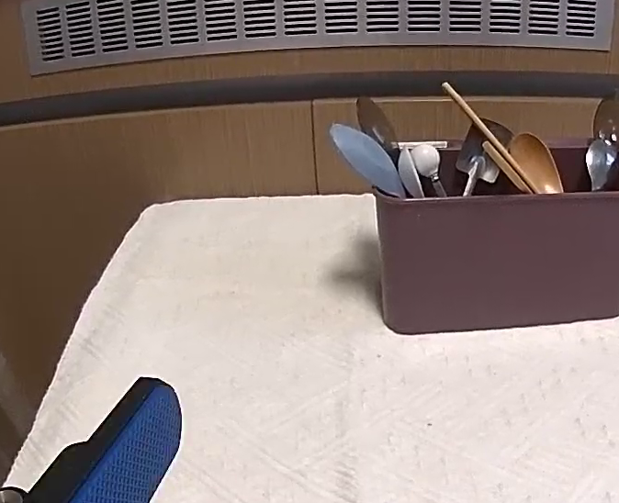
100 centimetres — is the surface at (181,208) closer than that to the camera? Yes.
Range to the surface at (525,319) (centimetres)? 36.4 centimetres.
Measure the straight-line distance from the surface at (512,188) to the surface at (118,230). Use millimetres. 436 millimetres.
